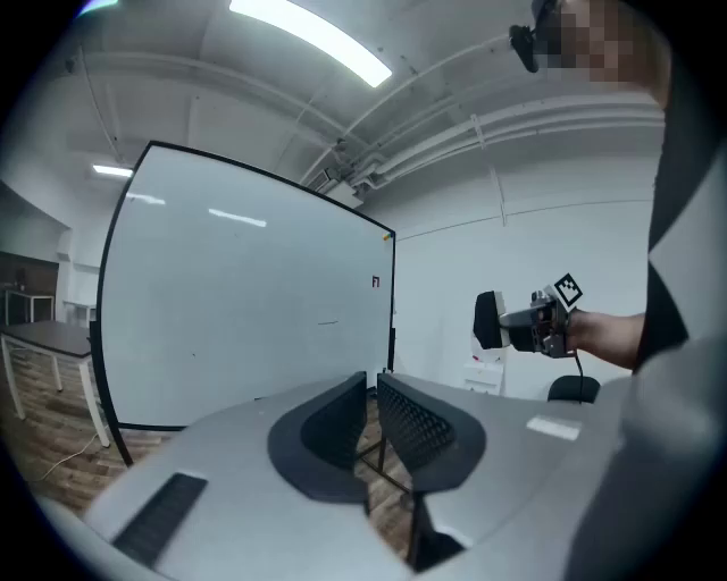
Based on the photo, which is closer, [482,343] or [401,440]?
[401,440]

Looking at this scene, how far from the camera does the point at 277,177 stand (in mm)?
551

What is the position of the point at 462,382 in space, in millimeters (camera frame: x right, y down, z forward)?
(766, 748, 1161)

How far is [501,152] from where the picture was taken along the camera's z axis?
1293mm

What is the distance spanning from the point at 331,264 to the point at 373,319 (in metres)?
0.355

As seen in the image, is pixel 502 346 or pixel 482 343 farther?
pixel 482 343

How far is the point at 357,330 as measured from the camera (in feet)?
2.612

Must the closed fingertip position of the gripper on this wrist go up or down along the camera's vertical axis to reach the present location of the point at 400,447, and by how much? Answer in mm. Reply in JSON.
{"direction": "down", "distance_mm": 36}

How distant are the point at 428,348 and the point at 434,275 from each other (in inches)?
32.07

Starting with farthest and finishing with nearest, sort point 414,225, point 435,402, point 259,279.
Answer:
point 414,225 > point 259,279 > point 435,402

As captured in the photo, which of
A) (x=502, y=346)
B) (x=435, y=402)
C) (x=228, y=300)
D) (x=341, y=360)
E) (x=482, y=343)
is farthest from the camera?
(x=341, y=360)

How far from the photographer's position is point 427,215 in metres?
1.967

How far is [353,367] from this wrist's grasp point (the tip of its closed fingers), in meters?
0.734

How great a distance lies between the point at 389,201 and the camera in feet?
7.977

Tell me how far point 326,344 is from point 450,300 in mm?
1431

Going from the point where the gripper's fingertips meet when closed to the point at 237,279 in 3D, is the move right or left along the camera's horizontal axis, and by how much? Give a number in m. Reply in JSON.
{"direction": "left", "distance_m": 0.413}

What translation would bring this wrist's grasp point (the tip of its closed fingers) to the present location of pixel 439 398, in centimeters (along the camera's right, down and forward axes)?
(2.8, 0.1, -3.7)

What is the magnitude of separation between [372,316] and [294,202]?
0.627 metres

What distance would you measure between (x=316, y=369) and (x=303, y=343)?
4.98 inches

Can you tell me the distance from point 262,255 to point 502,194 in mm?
2059

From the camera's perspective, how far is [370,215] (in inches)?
104.00

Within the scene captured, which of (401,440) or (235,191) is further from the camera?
(235,191)

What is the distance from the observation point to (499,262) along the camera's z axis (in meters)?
1.358

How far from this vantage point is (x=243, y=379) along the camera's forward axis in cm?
45.3

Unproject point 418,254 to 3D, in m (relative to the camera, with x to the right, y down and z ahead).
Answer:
(0.629, -0.417, 2.001)

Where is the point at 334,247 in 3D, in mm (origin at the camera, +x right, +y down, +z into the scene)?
(-139, -180, 728)

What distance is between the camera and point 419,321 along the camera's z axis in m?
1.876
